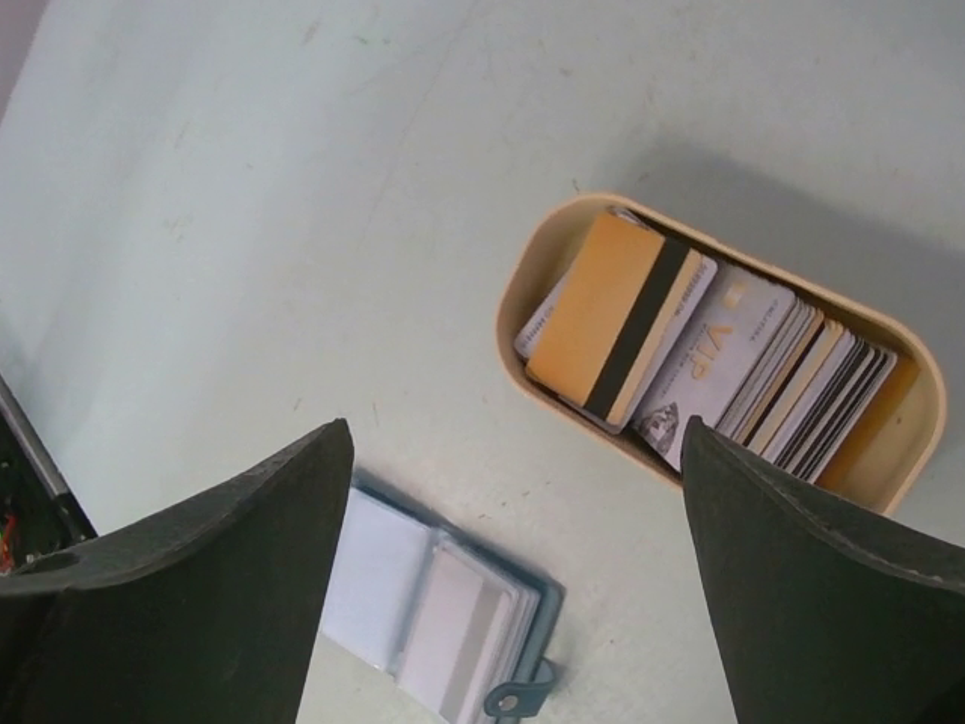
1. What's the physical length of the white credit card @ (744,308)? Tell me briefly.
I'd say 86 millimetres.
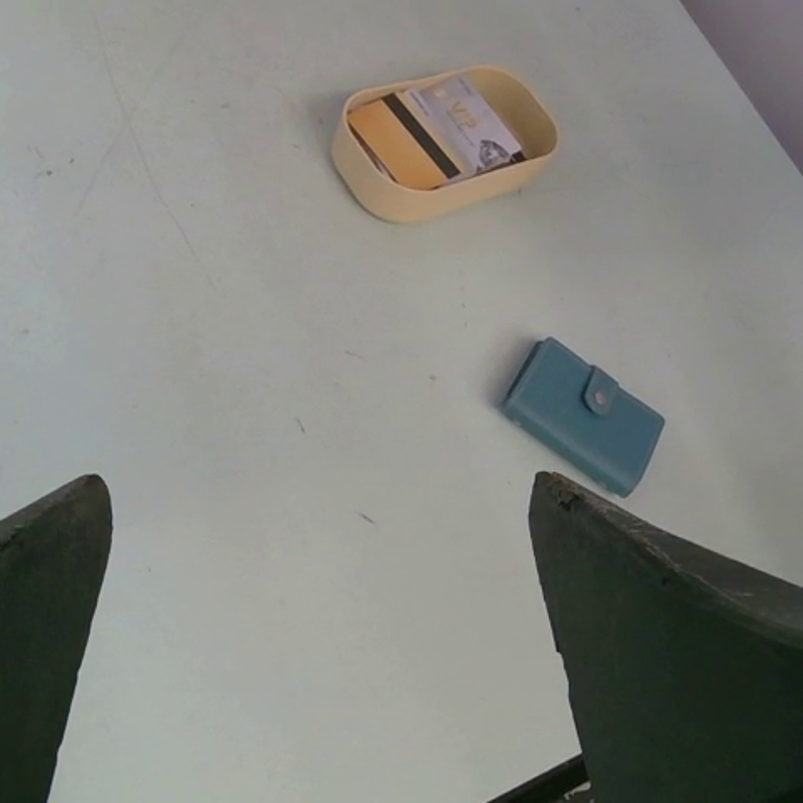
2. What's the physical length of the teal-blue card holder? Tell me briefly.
I'd say 108 millimetres.
